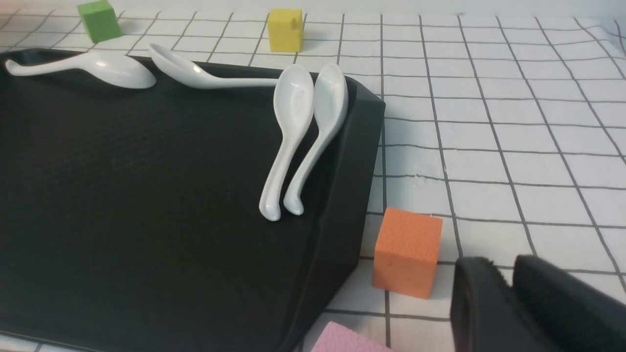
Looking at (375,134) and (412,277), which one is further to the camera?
(375,134)

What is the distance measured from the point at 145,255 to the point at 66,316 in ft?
0.184

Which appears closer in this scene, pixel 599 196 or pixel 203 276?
pixel 203 276

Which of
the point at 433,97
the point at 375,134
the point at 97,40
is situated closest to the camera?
the point at 375,134

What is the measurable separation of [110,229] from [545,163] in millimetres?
338

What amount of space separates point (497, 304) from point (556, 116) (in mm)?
374

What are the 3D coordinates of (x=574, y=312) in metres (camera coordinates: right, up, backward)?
(0.048, -0.024, -0.084)

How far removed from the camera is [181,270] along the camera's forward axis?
290 millimetres

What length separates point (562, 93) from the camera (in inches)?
17.05

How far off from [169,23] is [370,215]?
412 mm

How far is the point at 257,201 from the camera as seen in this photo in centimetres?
33.3

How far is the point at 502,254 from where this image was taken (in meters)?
0.297

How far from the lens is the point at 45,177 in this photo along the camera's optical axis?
35.9 cm

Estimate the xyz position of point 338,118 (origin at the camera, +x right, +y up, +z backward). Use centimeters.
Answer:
(1.4, 5.7, -38.5)

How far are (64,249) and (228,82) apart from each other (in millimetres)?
210

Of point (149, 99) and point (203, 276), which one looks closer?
point (203, 276)

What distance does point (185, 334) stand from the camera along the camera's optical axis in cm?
25.8

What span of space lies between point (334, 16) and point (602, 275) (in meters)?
0.435

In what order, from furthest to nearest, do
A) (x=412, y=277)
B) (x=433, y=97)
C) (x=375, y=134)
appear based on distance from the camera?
(x=433, y=97), (x=375, y=134), (x=412, y=277)

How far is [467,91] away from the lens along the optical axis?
1.448ft

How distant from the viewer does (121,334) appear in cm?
26.0

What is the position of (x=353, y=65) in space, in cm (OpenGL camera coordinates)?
(3.4, 13.1, -48.7)

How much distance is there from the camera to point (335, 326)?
23.1cm
